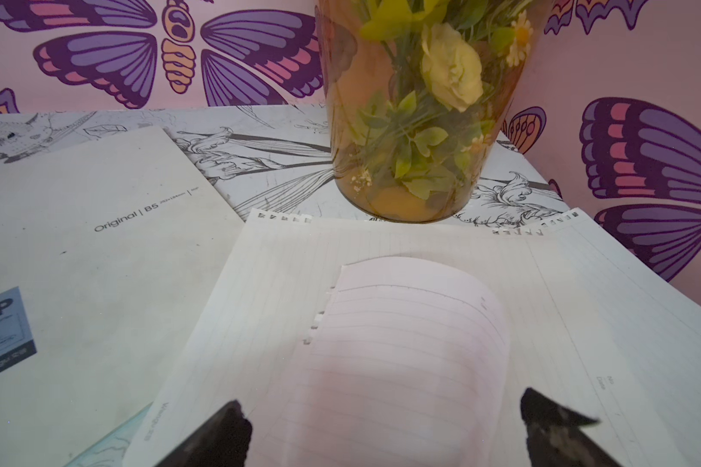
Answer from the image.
Before approaching the vase at pixel 409,133, the arm must first move 1.5 cm right and 6.8 cm up.
The approach depth from the fingertips to the vase at pixel 409,133 is about 15.4 cm.
Measured against the claw, the loose pages at pixel 604,312 lies right.
In the pointing direction, the distance still to close between the jaws and the loose pages at pixel 604,312 is 11.3 cm.
